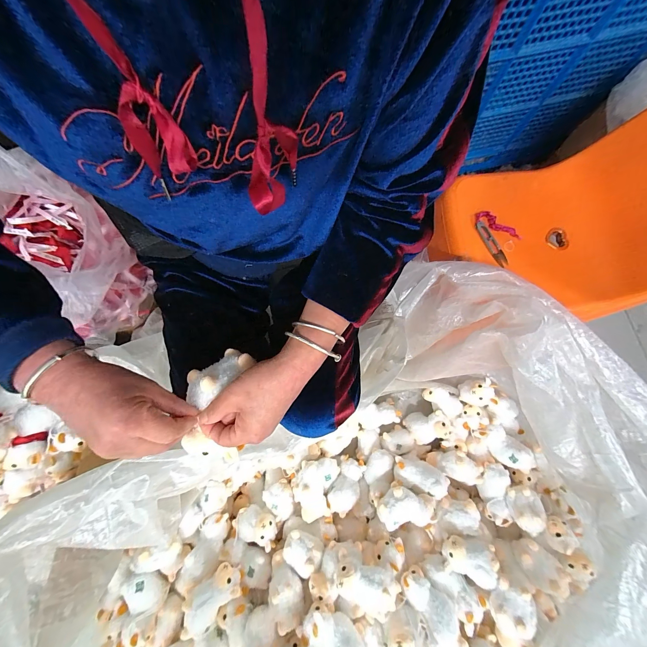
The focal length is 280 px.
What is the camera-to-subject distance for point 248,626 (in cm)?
51.2

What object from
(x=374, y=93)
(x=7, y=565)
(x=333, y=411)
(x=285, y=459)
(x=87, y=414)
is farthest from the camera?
(x=285, y=459)

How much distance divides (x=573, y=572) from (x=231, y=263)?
85.4cm

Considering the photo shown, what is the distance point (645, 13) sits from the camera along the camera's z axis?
56.0 centimetres

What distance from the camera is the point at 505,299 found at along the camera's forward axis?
0.449m

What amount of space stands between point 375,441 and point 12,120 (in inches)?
31.31

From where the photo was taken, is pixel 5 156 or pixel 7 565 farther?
pixel 5 156

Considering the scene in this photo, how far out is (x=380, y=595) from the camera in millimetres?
490

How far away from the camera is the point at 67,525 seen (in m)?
0.441

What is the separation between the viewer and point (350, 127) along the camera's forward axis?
21.2 cm

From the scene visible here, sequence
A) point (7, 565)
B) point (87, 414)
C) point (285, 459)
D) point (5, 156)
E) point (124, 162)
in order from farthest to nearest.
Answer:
point (285, 459) > point (5, 156) > point (7, 565) > point (87, 414) > point (124, 162)

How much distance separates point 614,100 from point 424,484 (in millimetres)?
962

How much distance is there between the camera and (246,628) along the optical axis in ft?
1.706

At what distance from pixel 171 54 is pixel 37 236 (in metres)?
0.653

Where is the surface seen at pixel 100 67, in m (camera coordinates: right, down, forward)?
(-0.136, -0.155, 0.167)

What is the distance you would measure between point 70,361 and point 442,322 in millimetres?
568

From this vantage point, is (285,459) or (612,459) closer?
(612,459)

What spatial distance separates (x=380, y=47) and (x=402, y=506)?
72.1cm

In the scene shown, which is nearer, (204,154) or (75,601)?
(204,154)

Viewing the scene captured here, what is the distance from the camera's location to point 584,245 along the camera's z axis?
21.51 inches

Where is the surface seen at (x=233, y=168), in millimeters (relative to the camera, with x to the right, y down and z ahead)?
(-73, -125, 222)

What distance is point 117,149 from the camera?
0.205 m

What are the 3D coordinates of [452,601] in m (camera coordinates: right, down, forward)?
(0.245, 0.527, 0.522)
